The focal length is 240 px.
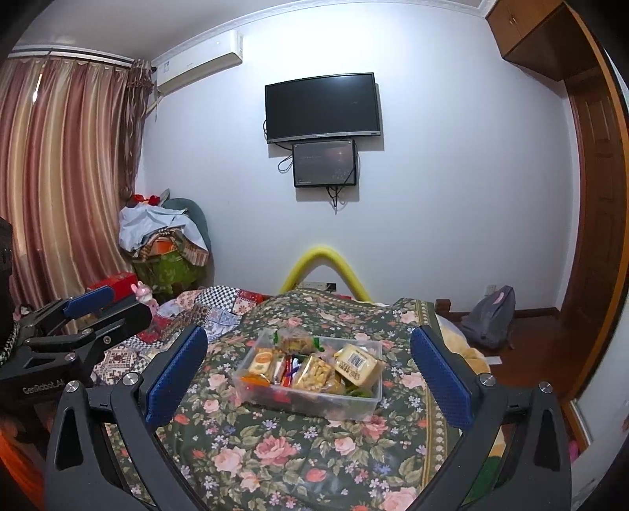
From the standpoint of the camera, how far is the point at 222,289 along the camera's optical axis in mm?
1155

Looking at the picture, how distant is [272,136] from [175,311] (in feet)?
3.910

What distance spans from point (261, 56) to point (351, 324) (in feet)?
6.057

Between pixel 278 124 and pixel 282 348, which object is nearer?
pixel 282 348

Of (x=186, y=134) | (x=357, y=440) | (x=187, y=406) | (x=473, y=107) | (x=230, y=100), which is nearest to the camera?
(x=357, y=440)

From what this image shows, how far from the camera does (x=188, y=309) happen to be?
112.5 centimetres

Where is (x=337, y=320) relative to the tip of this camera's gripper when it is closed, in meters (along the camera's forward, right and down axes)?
(0.617, 0.095, 0.153)

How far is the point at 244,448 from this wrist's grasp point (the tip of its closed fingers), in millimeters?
324

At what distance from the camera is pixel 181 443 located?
0.920 ft

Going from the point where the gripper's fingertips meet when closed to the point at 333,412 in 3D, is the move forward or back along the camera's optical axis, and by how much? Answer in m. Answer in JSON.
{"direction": "forward", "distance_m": 0.221}

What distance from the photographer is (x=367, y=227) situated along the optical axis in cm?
151.4

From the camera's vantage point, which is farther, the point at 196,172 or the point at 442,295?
the point at 196,172

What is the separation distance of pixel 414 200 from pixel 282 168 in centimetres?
87.6

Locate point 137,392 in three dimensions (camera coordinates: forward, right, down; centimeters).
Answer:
(6.3, -6.2, 4.8)

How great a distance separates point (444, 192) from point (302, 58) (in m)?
1.315

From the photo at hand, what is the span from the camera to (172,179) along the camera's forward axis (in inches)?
69.58

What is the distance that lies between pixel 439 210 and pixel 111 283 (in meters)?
1.927

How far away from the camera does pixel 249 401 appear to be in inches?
15.71

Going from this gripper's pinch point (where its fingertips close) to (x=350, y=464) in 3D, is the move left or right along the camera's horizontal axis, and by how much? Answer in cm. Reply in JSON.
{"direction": "right", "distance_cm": 6.3}

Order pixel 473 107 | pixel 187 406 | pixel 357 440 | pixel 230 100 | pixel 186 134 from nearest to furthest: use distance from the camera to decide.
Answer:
pixel 357 440
pixel 187 406
pixel 473 107
pixel 230 100
pixel 186 134

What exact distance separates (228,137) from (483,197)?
1.818 meters

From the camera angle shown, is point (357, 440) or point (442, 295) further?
point (442, 295)

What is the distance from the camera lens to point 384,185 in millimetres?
1406

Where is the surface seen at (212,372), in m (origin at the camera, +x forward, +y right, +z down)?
(0.471, -0.211, 0.250)

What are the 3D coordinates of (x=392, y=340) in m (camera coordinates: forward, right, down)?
(0.603, 0.231, 0.216)

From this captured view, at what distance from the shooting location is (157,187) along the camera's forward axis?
1827 mm

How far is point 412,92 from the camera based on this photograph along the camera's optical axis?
3.807 ft
